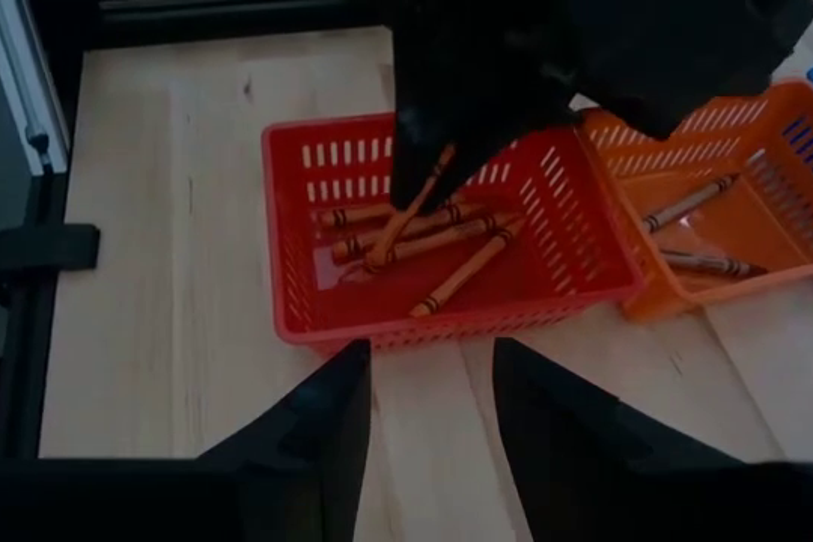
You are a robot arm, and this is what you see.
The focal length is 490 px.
Operator: What's the planar correction from the current tool axis to the orange basket at 742,151?
[A] left: 8 in, down: 1 in
[B] left: 8 in, up: 1 in
[C] right: 8 in, down: 1 in
[D] right: 8 in, up: 1 in
Robot: D
Operator: How distant is the red basket at 306,226 from the gripper fingertips?
[A] 4 in
[B] 7 in
Robot: B
Operator: If the hand keeps moving straight where it points, how far until the fingertips are level with the orange basket at 742,151?
[A] 15 in
[B] 8 in
[C] 5 in
Robot: B
